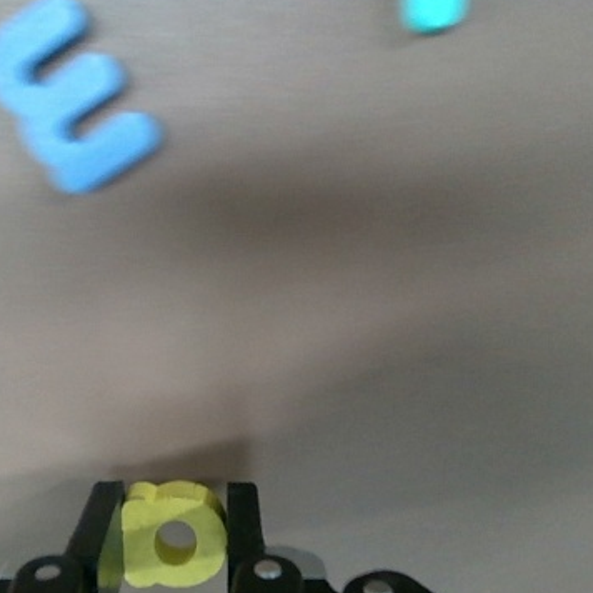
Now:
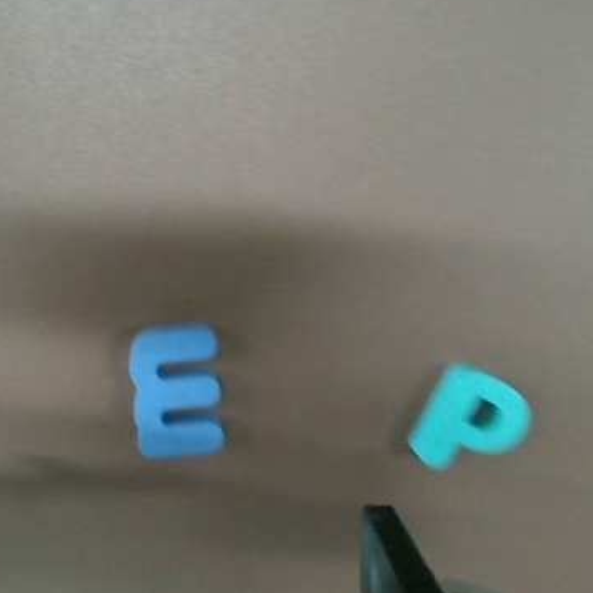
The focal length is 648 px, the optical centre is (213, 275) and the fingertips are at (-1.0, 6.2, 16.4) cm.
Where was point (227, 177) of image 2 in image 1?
out of view
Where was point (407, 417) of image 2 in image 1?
out of view
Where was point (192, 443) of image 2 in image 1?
[120, 149]
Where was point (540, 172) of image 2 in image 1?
out of view
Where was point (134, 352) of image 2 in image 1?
out of view
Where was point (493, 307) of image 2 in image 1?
out of view
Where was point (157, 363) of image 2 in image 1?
[20, 67]
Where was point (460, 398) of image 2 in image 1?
out of view
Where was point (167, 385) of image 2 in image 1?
[49, 90]
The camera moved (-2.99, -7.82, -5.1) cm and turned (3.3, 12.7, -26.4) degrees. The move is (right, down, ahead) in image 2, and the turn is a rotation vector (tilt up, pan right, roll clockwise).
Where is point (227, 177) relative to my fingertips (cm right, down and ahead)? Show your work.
In image 1: out of view, so can't triangulate
Depth ≈ 17.3 cm
Right of the camera = (x - centre x) · depth / focal length = (227 - 213) · 17.3 / 648 = 0.4 cm
Down from the camera = (y - centre y) · depth / focal length = (177 - 275) · 17.3 / 648 = -2.6 cm
From the fingertips = (right, down, depth) - fingertips = (0.4, -2.6, 17.3) - (-1.0, 6.2, 16.4) = (1.4, -8.8, 0.9) cm
Would closing now pinch that exact spot? no
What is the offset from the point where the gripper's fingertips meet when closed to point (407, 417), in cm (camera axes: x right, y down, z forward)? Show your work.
In image 1: out of view, so can't triangulate
Depth ≈ 19.1 cm
Right of the camera = (x - centre x) · depth / focal length = (407 - 213) · 19.1 / 648 = 5.7 cm
Down from the camera = (y - centre y) · depth / focal length = (417 - 275) · 19.1 / 648 = 4.2 cm
From the fingertips = (right, down, depth) - fingertips = (5.7, 4.2, 19.1) - (-1.0, 6.2, 16.4) = (6.7, -2.0, 2.7) cm
Would closing now pinch that exact spot? no
